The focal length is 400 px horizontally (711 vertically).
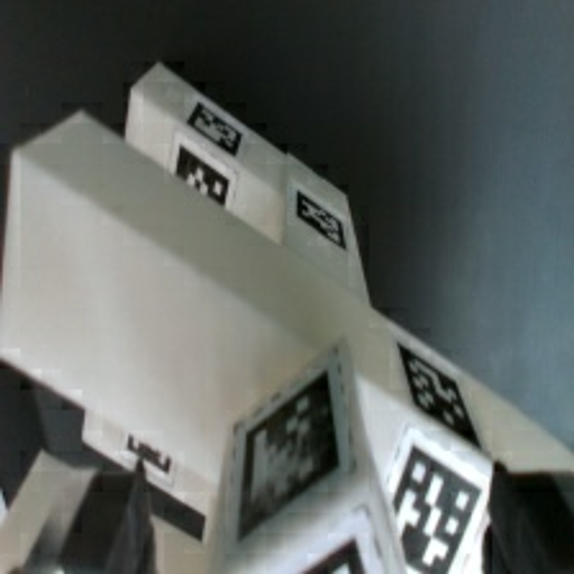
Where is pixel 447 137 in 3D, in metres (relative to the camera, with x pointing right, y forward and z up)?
(0.071, 0.186, 0.037)

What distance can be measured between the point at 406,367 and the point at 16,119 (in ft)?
0.619

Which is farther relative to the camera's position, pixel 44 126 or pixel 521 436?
pixel 44 126

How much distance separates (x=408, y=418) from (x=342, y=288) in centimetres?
3.2

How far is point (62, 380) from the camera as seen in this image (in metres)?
0.102

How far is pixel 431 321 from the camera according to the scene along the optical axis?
205 mm

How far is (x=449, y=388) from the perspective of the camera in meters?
0.120

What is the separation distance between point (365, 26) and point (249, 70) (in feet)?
0.170

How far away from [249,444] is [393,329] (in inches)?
2.22

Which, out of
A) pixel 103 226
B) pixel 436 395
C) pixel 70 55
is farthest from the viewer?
pixel 70 55

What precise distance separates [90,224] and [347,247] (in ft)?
0.306

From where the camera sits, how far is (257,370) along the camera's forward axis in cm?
10.0

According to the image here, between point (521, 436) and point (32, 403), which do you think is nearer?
point (521, 436)

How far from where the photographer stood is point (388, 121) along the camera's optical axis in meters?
0.185

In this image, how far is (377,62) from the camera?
0.180 m

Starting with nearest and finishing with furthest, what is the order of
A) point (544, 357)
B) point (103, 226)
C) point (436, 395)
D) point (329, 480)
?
1. point (329, 480)
2. point (103, 226)
3. point (436, 395)
4. point (544, 357)

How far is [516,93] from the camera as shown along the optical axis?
7.16 inches

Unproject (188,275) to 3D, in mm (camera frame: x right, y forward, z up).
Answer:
(-24, 95, 1)

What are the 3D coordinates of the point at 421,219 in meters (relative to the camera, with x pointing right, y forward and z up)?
(0.062, 0.194, 0.017)

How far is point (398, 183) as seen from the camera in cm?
19.1

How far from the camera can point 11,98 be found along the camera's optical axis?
7.46 inches

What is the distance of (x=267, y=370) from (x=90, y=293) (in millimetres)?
43

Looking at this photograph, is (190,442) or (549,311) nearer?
(190,442)
